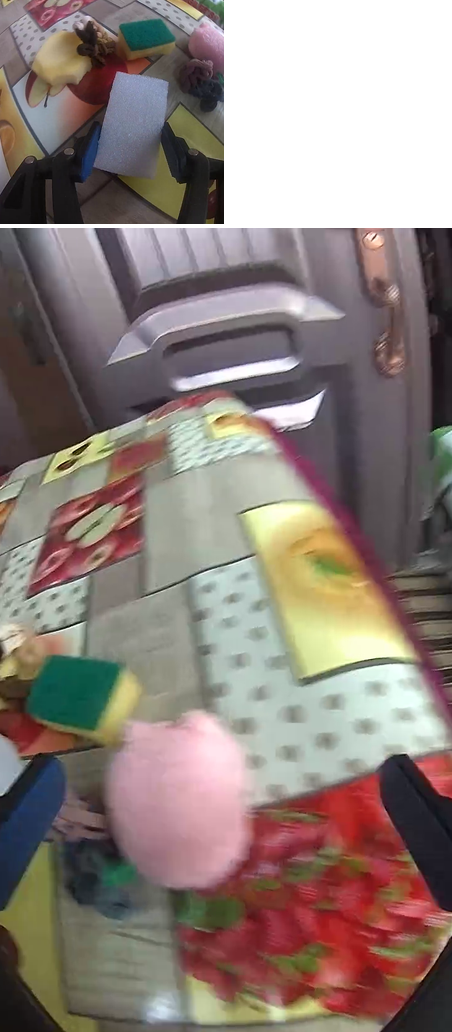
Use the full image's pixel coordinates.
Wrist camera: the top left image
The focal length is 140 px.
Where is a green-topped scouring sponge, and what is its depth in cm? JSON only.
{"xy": [146, 38], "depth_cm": 14.3}
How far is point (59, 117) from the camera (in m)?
0.13
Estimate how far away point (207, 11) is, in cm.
35.1
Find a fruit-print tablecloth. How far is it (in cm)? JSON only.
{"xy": [200, 137], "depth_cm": 13.2}
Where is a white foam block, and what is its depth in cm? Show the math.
Pixel: (134, 123)
Opposite edges: (103, 120), (160, 130)
Apparent span = √((160 − 103)² + (130 − 120)²) = 58 px
Actual span ≈ 4.7 cm
Distance = focal length × actual span / apparent span = 140 × 4.7 / 58 = 11.3 cm
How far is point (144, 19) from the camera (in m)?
0.19
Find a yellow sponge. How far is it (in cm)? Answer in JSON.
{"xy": [59, 60], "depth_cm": 12.0}
